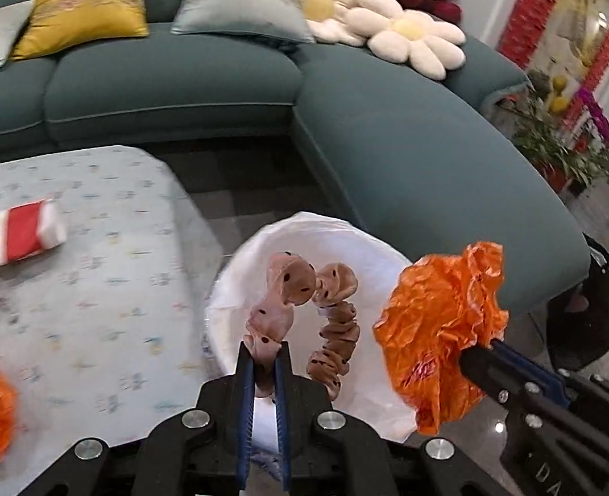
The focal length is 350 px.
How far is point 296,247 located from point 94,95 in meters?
0.679

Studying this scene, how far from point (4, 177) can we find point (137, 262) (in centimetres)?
27.2

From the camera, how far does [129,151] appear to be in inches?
17.40

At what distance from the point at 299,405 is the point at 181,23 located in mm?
1124

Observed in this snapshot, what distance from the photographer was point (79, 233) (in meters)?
0.331

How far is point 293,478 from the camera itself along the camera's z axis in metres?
0.061

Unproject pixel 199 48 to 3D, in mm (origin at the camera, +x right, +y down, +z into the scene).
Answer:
(-273, -557, 825)

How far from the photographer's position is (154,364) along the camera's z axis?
0.270 m

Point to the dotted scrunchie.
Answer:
(309,312)

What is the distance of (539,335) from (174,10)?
1.798 meters

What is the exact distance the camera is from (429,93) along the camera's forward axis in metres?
1.022

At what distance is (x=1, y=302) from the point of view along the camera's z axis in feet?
0.818

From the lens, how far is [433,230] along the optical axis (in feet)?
1.966

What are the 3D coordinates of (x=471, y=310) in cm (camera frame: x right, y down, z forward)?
(7.9, 2.8, 15.0)

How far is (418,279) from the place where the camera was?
0.166 metres

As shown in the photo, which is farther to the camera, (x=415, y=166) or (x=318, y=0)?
(x=318, y=0)

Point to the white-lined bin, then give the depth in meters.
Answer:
[354, 244], 0.414 meters

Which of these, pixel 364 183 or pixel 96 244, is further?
pixel 364 183
